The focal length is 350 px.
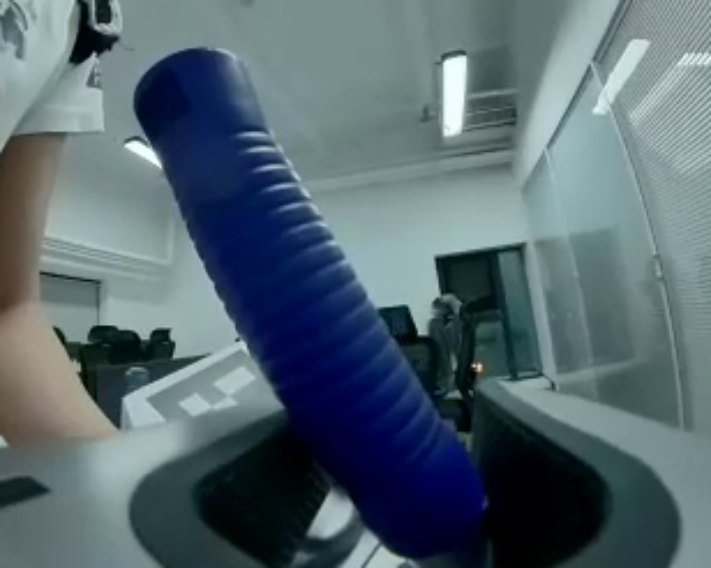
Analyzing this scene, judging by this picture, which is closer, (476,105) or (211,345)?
(476,105)

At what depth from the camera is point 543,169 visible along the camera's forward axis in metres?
3.062

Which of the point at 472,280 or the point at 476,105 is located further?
the point at 472,280

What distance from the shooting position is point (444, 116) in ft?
9.844

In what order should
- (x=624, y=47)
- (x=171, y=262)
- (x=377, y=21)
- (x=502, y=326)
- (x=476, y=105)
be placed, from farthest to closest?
(x=171, y=262)
(x=502, y=326)
(x=476, y=105)
(x=377, y=21)
(x=624, y=47)

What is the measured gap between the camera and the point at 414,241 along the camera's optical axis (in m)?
4.624

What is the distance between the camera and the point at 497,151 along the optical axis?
4.079 metres

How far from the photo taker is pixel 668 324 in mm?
1400

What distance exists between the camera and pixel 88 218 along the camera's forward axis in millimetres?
4037

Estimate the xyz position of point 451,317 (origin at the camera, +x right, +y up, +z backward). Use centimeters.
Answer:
(91.4, -34.0, -330.7)

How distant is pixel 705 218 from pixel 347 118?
4015 mm

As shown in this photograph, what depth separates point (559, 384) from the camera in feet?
12.124

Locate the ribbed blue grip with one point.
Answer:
(312,319)

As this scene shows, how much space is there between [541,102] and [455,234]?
2171mm

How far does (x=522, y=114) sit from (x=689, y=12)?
9.054 feet

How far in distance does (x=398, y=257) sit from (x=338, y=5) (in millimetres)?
3130

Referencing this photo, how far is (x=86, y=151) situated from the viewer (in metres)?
3.851

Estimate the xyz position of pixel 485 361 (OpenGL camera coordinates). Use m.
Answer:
(1.737, -1.095, -4.566)
